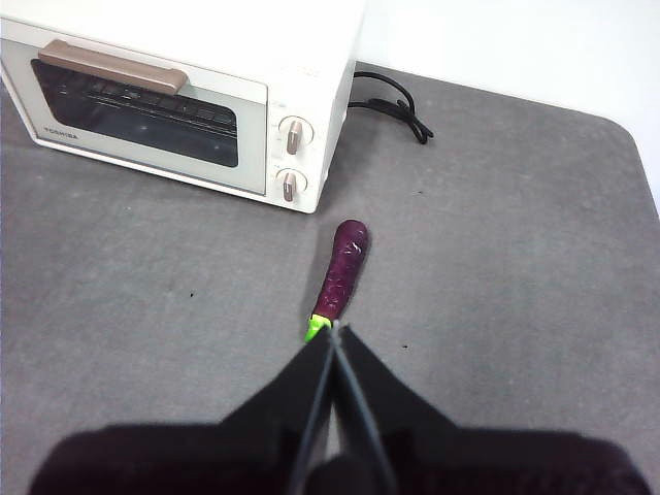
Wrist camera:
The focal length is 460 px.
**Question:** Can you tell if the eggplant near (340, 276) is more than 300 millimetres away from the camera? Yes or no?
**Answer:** Yes

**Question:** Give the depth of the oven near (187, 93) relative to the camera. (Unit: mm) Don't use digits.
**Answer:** Four hundred seventy millimetres

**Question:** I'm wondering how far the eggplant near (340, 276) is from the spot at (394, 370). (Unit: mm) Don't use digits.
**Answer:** One hundred nineteen millimetres

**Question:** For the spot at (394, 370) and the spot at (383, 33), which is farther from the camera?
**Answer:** The spot at (383, 33)

